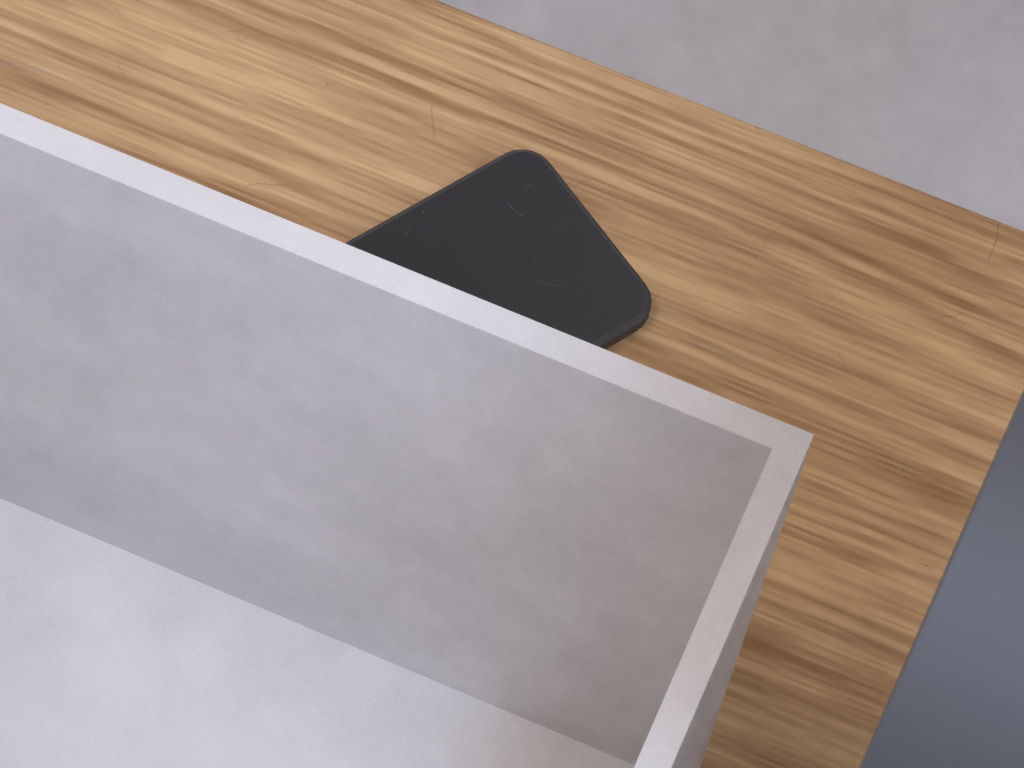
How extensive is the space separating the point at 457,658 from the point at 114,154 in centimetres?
22.3

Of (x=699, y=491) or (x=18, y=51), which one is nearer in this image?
(x=699, y=491)

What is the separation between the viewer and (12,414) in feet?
3.394

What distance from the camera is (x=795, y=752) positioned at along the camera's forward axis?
3.528 ft

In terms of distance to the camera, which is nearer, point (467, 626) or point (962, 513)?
point (467, 626)

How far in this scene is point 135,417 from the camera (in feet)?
3.291

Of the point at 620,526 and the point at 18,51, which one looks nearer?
the point at 620,526

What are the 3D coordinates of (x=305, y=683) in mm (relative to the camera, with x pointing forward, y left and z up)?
(1070, 61, -88)

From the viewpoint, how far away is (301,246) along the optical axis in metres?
0.888

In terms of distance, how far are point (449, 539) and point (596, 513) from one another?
63mm

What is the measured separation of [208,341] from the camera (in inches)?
37.24

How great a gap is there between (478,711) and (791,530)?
11.5 cm

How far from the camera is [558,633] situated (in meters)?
1.011

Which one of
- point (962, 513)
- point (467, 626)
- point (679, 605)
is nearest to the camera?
point (679, 605)

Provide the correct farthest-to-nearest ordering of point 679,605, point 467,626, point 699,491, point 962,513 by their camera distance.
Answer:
1. point 962,513
2. point 467,626
3. point 679,605
4. point 699,491

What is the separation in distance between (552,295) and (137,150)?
0.460 ft

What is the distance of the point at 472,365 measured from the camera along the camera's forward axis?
89.9 centimetres

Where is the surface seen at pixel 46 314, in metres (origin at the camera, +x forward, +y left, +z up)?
(0.971, 0.124, 0.019)

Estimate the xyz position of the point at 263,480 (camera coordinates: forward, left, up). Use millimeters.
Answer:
(1004, 68, -27)

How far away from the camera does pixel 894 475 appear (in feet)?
3.675

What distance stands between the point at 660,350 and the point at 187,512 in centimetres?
17.3

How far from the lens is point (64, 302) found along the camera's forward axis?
3.152ft

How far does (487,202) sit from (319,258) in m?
0.261
